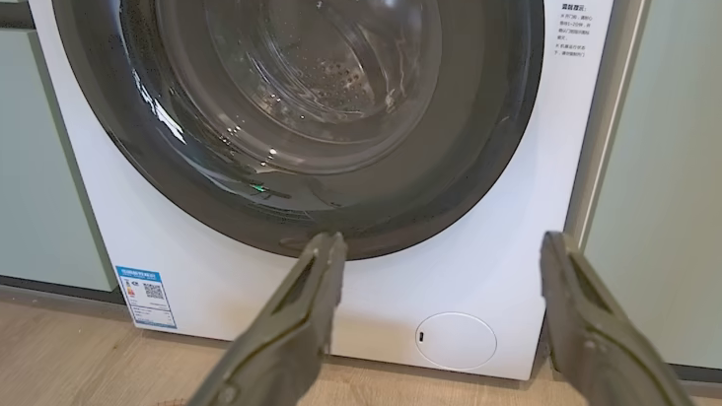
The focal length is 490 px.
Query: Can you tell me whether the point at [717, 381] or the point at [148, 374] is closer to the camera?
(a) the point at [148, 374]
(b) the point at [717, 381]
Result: (b) the point at [717, 381]
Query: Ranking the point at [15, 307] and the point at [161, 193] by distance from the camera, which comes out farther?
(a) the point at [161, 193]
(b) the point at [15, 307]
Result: (b) the point at [15, 307]
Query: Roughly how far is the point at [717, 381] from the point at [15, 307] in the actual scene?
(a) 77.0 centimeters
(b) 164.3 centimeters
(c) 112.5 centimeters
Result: (c) 112.5 centimeters
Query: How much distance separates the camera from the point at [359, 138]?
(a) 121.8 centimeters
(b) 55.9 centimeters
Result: (b) 55.9 centimeters
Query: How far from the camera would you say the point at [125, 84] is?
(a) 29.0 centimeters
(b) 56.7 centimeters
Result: (b) 56.7 centimeters
